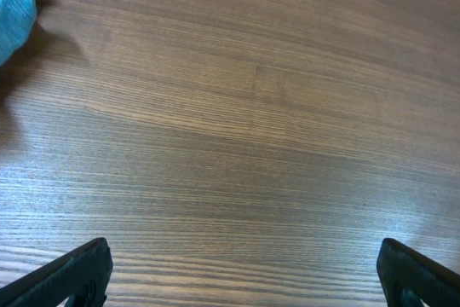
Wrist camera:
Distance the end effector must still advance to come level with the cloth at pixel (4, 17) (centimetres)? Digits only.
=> 17.2
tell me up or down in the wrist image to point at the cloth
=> up
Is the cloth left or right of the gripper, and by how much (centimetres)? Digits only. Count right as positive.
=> -19.2
